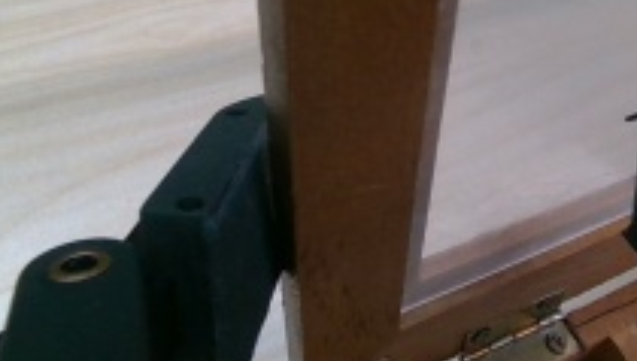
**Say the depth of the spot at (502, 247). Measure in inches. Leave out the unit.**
4.2

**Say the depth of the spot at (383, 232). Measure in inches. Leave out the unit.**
3.3

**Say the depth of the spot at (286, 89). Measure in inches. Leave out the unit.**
2.7

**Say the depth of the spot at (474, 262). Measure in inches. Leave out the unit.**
4.1

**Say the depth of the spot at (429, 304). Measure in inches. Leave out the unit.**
4.1

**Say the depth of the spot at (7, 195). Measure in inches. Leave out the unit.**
7.8

